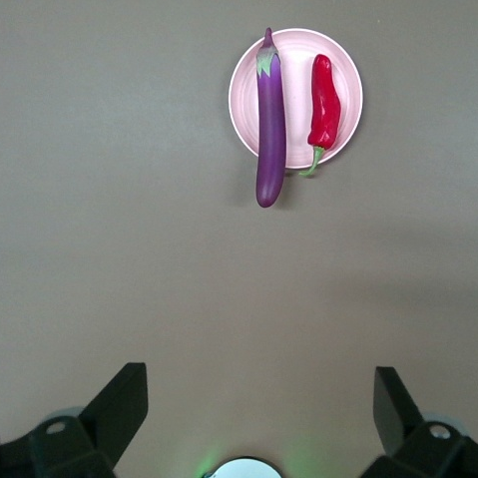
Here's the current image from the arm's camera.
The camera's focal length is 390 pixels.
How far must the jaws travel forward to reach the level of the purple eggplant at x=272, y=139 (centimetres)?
39.7 centimetres.
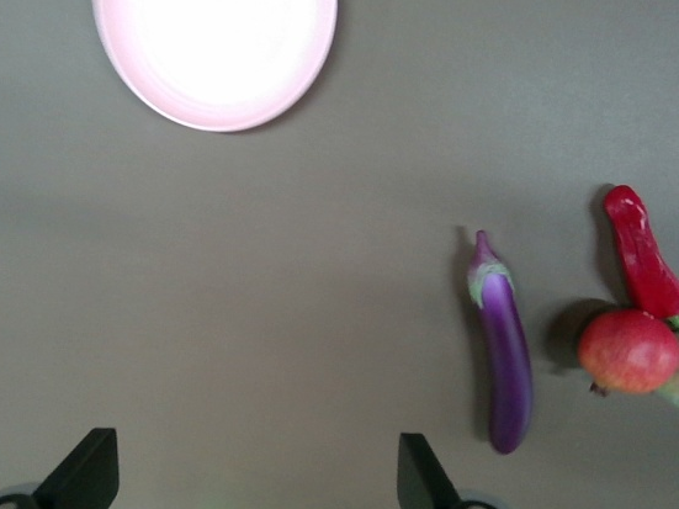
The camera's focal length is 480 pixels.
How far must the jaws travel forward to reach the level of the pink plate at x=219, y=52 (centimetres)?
26.9 centimetres.
